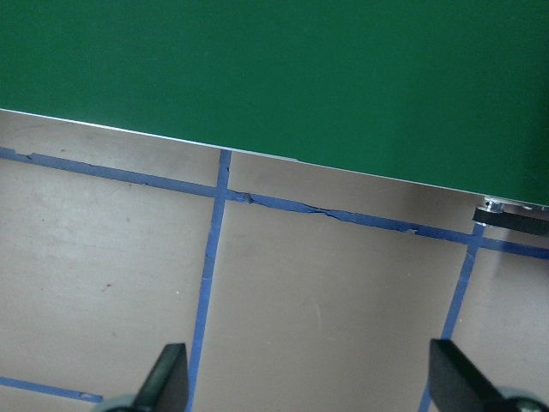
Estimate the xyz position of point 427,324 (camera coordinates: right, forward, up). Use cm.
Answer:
(14.7, 38.8, -11.6)

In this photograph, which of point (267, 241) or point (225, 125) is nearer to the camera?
point (225, 125)

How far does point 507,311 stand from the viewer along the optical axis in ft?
1.257

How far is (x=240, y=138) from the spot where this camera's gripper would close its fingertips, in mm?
165

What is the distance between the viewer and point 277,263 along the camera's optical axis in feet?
1.243

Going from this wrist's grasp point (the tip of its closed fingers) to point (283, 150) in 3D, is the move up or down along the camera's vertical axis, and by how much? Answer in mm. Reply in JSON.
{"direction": "up", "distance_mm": 97}

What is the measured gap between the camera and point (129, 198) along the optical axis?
36.9 cm

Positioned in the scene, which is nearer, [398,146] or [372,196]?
[398,146]

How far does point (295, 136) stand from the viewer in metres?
0.281

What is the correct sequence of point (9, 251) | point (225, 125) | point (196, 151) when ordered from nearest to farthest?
point (225, 125)
point (196, 151)
point (9, 251)

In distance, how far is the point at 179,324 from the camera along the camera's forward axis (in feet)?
1.296

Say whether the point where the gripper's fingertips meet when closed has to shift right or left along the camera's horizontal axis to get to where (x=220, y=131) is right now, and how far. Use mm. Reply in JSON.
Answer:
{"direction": "left", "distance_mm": 51}

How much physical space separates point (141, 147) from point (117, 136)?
0.073 ft

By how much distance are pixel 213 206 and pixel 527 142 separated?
0.838ft

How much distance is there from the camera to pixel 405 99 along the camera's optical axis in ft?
0.901

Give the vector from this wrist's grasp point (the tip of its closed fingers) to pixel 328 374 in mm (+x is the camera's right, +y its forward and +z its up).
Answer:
(41, 243, -113)

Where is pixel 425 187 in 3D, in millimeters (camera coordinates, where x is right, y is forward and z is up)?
(135, 359, 17)

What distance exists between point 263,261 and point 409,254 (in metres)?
0.137

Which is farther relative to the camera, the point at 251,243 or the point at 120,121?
the point at 251,243

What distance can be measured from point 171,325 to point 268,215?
148 millimetres

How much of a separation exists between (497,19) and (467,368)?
24.1cm

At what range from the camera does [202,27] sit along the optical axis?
0.881 ft

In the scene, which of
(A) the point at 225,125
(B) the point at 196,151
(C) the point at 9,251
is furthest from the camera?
(C) the point at 9,251

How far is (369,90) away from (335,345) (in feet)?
0.817

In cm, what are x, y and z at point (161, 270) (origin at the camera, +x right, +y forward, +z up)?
(-11.0, 38.3, -6.2)

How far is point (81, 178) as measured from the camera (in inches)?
14.41

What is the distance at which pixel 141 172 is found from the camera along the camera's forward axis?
364 millimetres
